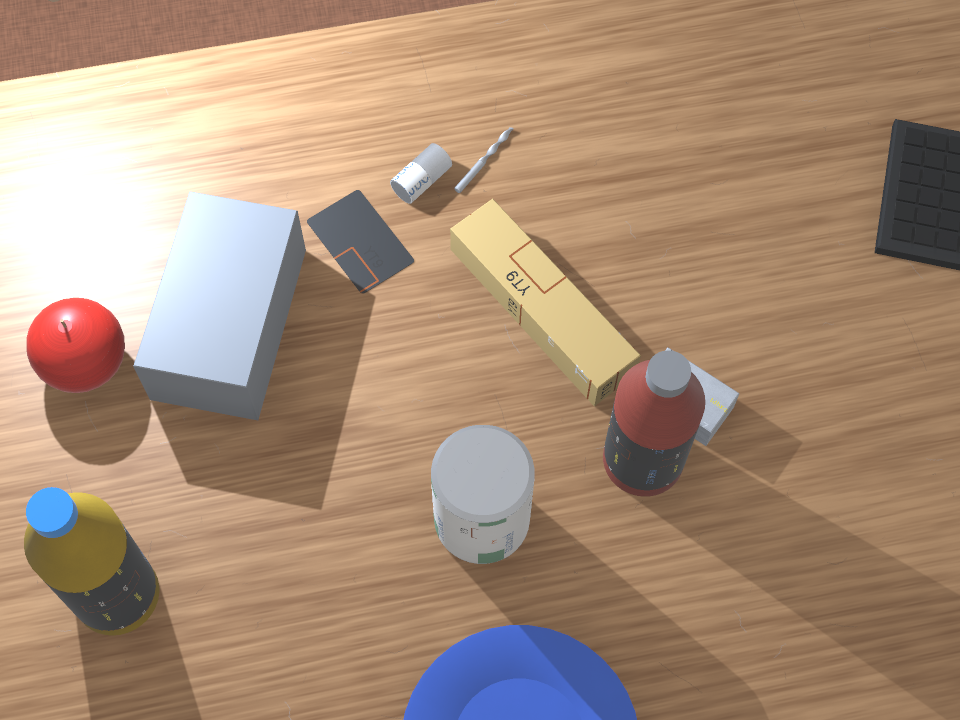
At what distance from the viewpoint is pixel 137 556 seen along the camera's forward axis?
3.527 feet

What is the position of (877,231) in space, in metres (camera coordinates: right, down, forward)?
(0.336, -0.109, 1.278)

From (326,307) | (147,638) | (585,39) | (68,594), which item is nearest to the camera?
(68,594)

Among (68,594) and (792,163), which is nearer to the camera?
(68,594)

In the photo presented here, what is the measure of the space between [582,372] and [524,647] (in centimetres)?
21.8

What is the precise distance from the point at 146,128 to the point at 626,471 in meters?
0.523

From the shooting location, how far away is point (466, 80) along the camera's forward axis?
1.341m

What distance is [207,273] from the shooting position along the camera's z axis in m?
1.184

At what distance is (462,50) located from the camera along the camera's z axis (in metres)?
1.354

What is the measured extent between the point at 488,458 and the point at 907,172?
1.549 ft

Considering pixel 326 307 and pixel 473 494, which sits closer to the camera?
pixel 473 494

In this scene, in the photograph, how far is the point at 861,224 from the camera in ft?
4.210

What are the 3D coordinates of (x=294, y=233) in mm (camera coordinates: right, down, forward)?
(-149, -101, 1213)

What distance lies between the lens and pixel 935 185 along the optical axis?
4.198 feet

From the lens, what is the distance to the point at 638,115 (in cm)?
132.7

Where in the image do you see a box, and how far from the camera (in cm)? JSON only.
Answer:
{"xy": [543, 301], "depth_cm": 120.9}

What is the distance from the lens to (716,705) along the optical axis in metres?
1.117

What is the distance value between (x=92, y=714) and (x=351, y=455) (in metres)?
0.274
